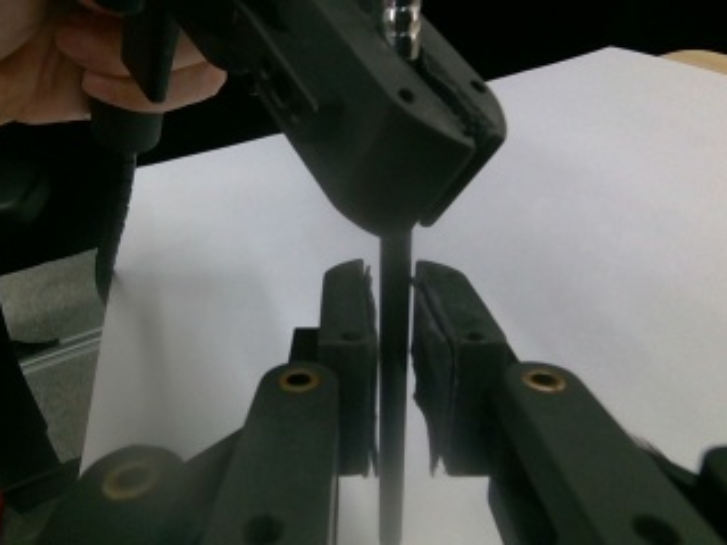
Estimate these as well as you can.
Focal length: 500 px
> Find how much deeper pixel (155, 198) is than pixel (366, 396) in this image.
about 12.6 inches
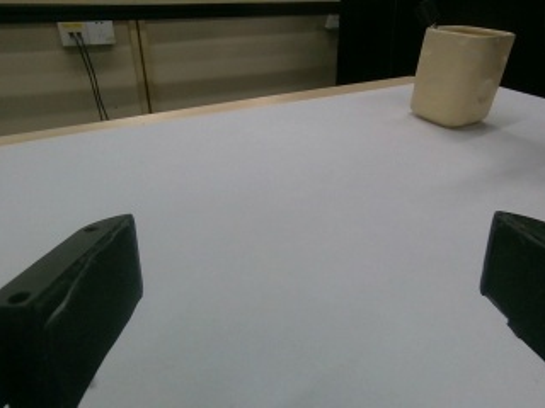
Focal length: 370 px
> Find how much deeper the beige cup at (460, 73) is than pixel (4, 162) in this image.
about 2.8 inches
